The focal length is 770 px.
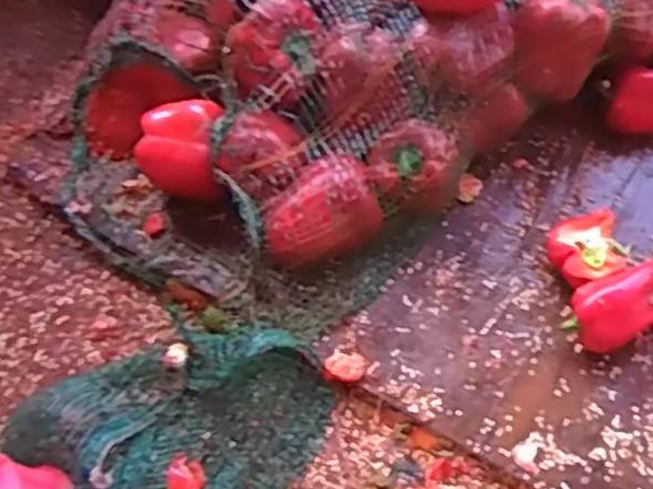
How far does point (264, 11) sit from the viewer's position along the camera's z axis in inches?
32.28

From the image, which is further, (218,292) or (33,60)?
(33,60)

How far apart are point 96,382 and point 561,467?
47.5 cm

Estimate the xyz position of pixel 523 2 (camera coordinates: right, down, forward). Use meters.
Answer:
(0.197, -0.241, 0.759)

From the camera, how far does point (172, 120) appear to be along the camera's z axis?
852 mm

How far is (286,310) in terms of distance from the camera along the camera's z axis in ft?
2.744

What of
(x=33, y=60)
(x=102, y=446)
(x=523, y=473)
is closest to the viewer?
(x=523, y=473)

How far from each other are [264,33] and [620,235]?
43.2 cm

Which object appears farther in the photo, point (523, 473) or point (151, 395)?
point (151, 395)

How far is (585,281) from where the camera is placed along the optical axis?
0.747 m

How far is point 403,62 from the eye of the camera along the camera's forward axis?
2.538 ft

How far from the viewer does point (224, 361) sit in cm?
78.6

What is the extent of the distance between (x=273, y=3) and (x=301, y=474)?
46.8 centimetres

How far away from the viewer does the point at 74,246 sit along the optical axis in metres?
0.948

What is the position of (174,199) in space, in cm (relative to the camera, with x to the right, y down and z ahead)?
(-15.6, -4.7, 91.4)

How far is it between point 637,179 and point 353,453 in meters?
0.436

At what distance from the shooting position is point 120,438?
81.7cm

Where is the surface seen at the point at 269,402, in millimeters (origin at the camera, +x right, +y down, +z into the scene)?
(-52, 161, 815)

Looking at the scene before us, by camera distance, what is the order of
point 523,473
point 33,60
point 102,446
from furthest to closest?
point 33,60
point 102,446
point 523,473

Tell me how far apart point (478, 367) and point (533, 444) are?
9.7 cm

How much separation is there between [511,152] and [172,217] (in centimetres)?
38.2

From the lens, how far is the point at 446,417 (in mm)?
759
